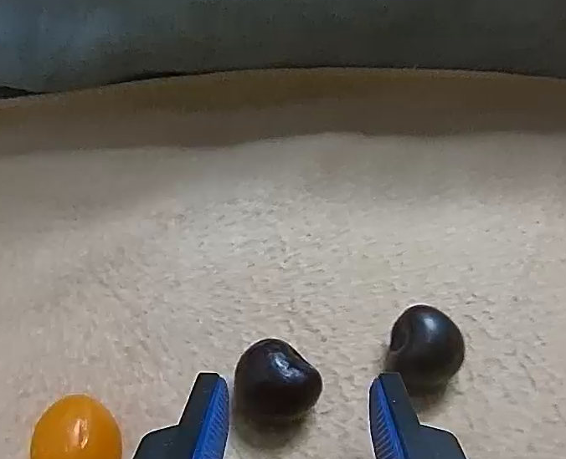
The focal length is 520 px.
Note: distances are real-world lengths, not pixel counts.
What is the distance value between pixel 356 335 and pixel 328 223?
4.7 cm

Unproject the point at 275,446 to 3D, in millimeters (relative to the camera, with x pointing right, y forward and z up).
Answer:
(-2, 134, -60)

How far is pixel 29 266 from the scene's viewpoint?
16.2 cm

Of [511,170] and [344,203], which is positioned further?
[511,170]

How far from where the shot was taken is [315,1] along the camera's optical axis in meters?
0.19

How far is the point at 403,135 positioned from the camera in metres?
0.23

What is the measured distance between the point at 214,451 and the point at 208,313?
2.46 inches

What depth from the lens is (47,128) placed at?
201 millimetres

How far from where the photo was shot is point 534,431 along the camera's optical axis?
5.48 inches

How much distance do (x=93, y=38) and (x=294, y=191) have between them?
10.2cm

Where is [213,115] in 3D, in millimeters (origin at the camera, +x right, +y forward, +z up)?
(-30, 218, 49)

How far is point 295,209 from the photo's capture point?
0.19 m

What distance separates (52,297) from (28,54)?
0.345 feet

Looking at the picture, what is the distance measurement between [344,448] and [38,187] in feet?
0.48

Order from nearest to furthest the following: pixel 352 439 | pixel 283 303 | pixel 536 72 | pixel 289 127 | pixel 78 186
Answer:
pixel 352 439, pixel 283 303, pixel 78 186, pixel 289 127, pixel 536 72

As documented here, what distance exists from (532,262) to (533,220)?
2.5 cm

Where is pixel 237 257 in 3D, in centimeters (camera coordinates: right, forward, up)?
(-1.6, 17.5, -0.9)

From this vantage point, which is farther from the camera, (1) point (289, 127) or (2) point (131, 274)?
(1) point (289, 127)

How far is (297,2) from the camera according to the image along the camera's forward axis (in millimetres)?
188

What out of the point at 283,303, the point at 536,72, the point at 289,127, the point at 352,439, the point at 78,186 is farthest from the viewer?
the point at 536,72

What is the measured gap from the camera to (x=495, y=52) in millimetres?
229

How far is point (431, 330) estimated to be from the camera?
142 mm
